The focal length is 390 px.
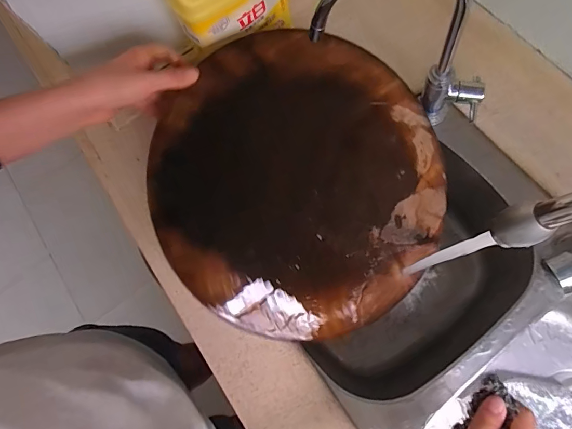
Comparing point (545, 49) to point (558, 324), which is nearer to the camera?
point (545, 49)

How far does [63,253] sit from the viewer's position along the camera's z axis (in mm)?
1416

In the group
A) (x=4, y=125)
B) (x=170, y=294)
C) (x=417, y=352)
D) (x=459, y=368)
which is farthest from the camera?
(x=417, y=352)

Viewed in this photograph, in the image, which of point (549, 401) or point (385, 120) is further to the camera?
point (549, 401)

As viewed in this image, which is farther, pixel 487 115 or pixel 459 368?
pixel 487 115

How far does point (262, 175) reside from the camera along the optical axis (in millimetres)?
477

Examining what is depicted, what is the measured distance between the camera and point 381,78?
1.636ft

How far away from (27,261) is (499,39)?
4.947 feet

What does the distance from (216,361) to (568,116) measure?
0.546 metres

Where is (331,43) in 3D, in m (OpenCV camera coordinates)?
(0.058, -0.216, 0.479)

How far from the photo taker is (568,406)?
0.586m

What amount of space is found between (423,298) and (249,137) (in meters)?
0.403

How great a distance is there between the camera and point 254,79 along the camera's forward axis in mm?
438

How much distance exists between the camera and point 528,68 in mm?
512

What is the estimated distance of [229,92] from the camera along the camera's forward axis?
435 millimetres

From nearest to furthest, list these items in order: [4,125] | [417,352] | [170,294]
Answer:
[4,125], [170,294], [417,352]

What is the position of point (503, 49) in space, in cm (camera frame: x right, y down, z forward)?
(30.6, -23.2, 52.4)

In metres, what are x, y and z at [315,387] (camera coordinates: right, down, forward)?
(0.036, 0.201, 0.477)

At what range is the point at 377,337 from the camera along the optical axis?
0.642 m

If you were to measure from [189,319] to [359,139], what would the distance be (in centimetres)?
31.5

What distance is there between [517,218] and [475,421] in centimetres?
20.5

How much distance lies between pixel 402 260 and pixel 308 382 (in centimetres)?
18.6

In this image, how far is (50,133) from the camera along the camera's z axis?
0.392 metres
